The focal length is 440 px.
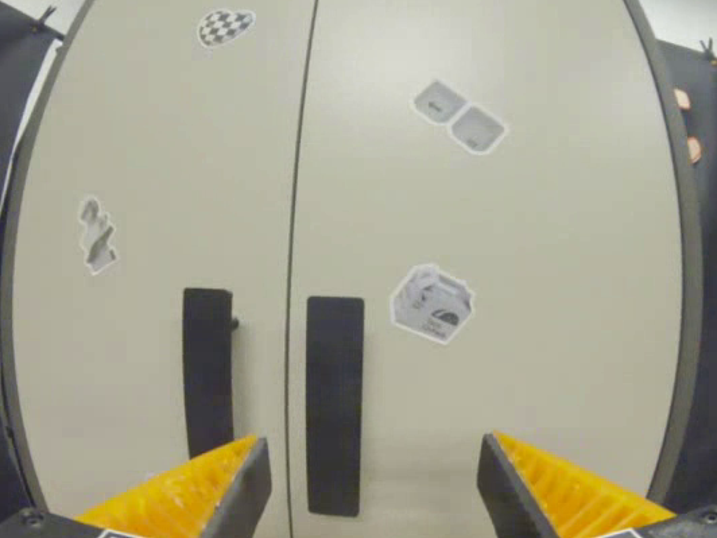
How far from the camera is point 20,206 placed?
0.946 feet

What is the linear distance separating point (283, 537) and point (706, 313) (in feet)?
2.91

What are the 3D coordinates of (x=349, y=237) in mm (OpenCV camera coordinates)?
(-5, -21, 254)

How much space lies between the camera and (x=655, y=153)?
9.08 inches

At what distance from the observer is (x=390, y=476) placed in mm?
241

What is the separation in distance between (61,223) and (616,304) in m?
0.40

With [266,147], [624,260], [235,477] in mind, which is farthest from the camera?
[266,147]

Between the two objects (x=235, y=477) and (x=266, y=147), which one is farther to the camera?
(x=266, y=147)

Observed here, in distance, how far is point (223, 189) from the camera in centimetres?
26.6

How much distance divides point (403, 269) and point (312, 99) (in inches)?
5.53

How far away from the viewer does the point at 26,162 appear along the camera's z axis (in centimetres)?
29.2

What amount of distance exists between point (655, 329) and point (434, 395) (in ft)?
0.49

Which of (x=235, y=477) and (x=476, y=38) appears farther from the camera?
(x=476, y=38)

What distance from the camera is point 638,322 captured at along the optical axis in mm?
226

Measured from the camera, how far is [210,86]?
0.905 feet

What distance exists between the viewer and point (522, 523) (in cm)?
9.3

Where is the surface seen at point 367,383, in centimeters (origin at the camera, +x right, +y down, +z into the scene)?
(0.5, 7.6, 24.6)

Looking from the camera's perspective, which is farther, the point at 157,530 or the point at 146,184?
the point at 146,184

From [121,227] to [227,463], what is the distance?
21.8 centimetres

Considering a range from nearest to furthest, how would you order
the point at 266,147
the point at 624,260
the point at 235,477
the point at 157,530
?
the point at 157,530 → the point at 235,477 → the point at 624,260 → the point at 266,147

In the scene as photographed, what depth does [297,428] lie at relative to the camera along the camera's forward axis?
251 millimetres

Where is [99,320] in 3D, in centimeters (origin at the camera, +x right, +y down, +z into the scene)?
(-18.7, 4.1, 27.0)

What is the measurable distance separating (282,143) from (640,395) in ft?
0.97
